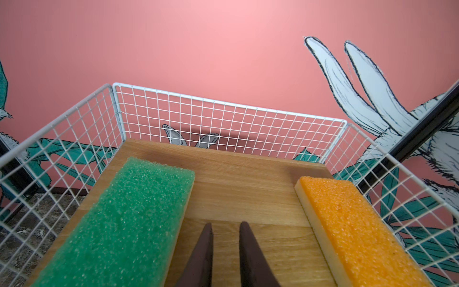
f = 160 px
**Is the orange sponge at (360, 231) closest to the right or left edge of the photo?**
Right.

**To get the green sponge at (128, 223) out of the picture by the longest sideways route, do I slide it right or left?**
Right.

**Does a push to the right in the image carry the green sponge at (128, 223) away from or toward the orange sponge at (360, 231)?**
Toward.

